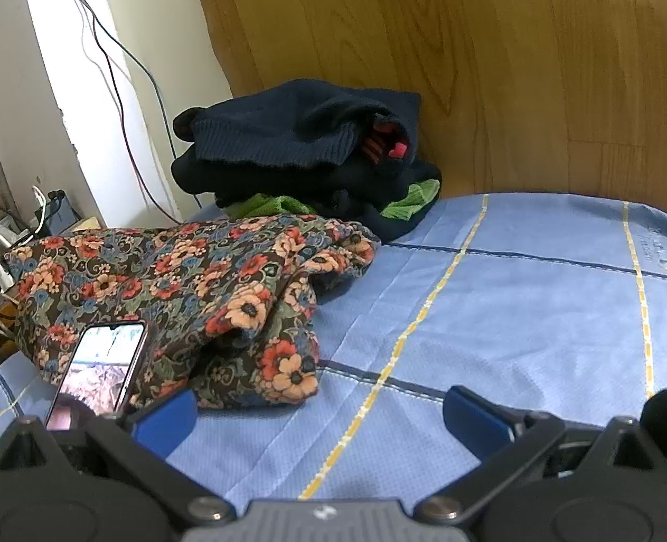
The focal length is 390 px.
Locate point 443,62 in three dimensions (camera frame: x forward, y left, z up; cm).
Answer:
(36.6, -11.5, 22.1)

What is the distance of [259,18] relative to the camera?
0.42 metres

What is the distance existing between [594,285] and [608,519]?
253 millimetres

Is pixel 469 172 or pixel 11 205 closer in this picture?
pixel 469 172

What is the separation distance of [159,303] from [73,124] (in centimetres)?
39.2

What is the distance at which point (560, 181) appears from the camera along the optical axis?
0.36 m

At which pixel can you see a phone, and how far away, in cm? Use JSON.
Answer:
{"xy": [101, 369], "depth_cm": 23.7}

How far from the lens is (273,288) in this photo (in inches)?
9.50

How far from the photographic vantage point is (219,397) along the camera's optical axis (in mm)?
222

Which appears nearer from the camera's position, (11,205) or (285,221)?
(285,221)

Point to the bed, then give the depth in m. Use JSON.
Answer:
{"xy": [526, 316], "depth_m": 0.244}

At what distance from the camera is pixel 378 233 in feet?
1.18

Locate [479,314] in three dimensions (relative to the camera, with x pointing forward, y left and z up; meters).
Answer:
(0.257, -0.100, -0.029)

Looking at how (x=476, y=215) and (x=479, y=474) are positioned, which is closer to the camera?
(x=479, y=474)

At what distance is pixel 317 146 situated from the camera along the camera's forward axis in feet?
1.10

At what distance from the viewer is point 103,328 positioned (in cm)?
26.5

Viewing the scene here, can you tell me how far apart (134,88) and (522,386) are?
2.144 ft

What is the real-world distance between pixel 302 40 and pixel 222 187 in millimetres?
213

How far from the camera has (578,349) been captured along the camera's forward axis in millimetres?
207
